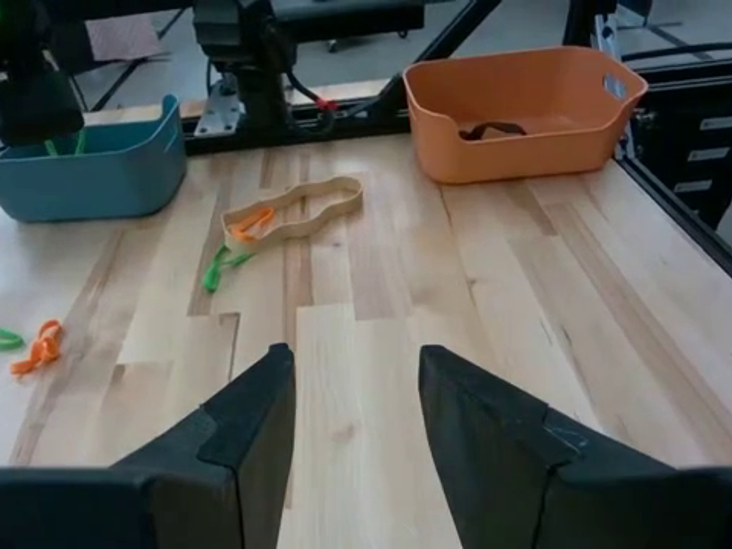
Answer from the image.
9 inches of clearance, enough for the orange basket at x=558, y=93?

yes

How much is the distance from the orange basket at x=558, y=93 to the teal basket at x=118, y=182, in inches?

18.7 inches or so.

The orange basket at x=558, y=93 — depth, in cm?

The orange basket at x=558, y=93 sits about 54.1 centimetres away.

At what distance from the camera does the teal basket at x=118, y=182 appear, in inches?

I'd say 18.3 inches.

